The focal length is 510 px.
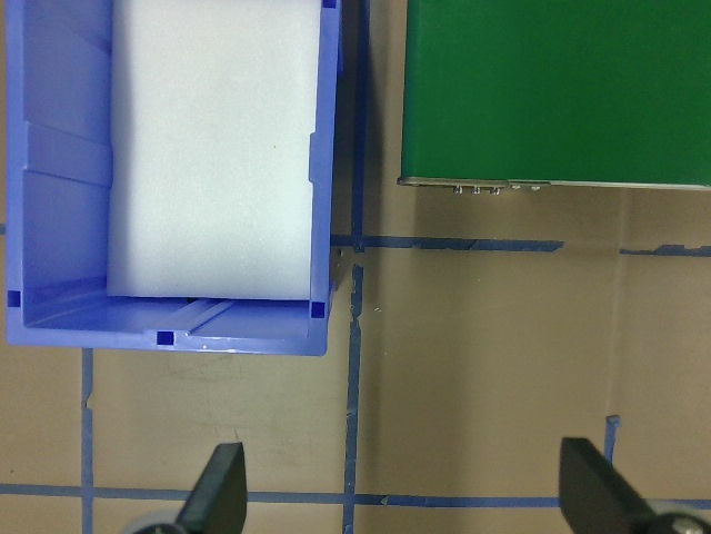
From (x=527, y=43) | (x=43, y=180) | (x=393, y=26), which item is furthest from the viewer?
(x=393, y=26)

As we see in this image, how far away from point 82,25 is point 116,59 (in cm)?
4.0

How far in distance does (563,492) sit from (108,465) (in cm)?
45.4

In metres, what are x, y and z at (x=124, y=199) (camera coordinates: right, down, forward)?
(-0.192, -0.055, 0.420)

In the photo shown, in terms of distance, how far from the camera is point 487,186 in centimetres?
38.6

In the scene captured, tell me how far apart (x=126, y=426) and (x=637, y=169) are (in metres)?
0.482

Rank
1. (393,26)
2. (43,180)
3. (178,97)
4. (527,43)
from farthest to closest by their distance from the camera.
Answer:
(393,26)
(178,97)
(527,43)
(43,180)

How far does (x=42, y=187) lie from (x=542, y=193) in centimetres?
38.9

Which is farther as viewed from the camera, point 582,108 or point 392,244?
point 392,244

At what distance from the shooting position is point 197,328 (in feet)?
1.109

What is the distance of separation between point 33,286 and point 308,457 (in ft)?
0.882

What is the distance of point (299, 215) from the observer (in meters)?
0.423

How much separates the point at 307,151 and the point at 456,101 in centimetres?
12.4

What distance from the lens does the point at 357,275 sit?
1.509 ft

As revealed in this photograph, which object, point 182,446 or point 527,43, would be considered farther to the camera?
point 182,446

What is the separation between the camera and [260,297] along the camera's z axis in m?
0.428

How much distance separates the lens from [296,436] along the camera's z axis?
470 millimetres

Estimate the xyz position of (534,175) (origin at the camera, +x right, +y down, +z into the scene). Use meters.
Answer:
(0.131, -0.069, 0.386)

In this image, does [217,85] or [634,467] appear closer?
[217,85]

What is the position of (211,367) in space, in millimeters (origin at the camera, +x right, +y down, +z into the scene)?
(-134, 90, 465)

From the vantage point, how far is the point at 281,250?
0.424 metres

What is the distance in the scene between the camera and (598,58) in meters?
0.381

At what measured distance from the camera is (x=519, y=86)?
1.252 feet
